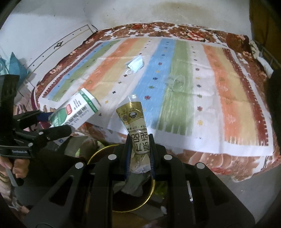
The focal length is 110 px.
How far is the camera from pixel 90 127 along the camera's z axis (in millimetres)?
371

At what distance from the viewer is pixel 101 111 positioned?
379 mm

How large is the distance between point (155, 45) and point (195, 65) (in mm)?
340

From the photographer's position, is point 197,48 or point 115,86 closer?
point 115,86

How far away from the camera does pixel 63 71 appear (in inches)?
27.33

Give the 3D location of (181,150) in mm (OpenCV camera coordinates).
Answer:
(118, 108, 272)

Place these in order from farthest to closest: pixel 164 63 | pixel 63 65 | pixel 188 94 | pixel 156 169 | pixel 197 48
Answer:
pixel 63 65 → pixel 197 48 → pixel 164 63 → pixel 188 94 → pixel 156 169

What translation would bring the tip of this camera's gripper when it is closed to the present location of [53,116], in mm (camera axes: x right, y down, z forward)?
(-160, -27, 24)

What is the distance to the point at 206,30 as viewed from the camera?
69.1 centimetres

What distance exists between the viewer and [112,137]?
1.146 ft

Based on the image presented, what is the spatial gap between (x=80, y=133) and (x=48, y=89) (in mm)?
418

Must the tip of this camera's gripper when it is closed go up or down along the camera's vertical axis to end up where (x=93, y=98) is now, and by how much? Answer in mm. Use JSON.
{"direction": "up", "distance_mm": 55}

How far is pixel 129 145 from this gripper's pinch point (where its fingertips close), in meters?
0.04

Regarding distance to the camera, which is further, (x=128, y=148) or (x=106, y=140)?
(x=106, y=140)

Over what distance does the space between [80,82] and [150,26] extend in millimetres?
981

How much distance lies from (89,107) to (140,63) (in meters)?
0.41

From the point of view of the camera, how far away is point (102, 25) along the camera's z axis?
1.08m

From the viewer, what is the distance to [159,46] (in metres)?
0.64

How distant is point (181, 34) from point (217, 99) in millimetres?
781

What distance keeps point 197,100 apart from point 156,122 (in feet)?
0.58

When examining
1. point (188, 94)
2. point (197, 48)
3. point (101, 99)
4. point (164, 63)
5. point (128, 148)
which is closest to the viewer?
point (128, 148)

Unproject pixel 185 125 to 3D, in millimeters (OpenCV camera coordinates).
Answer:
(137, 43, 300)

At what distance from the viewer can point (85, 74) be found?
22.37 inches

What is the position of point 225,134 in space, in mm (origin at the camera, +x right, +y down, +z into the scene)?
(273, 73, 254)

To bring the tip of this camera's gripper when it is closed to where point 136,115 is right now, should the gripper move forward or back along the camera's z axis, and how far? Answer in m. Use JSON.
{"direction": "back", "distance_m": 0.029}

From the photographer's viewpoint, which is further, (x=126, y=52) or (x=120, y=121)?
(x=126, y=52)

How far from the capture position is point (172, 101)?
357 millimetres
